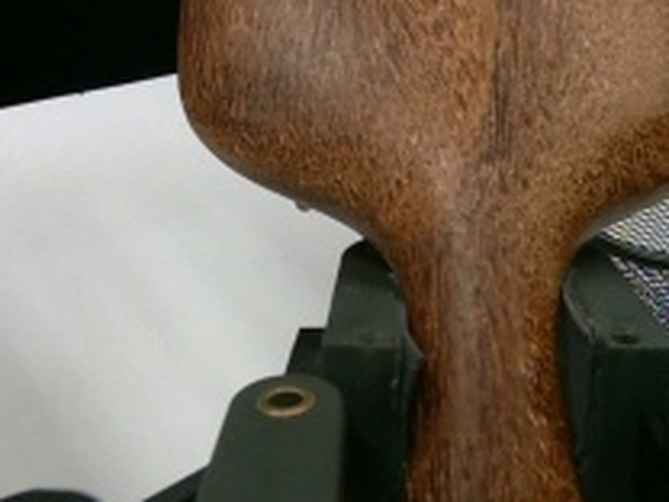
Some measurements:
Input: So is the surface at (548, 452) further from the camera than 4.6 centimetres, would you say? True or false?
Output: True.
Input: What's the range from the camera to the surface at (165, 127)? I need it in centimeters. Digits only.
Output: 48.6
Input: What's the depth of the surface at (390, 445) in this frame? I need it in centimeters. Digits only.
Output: 7.4
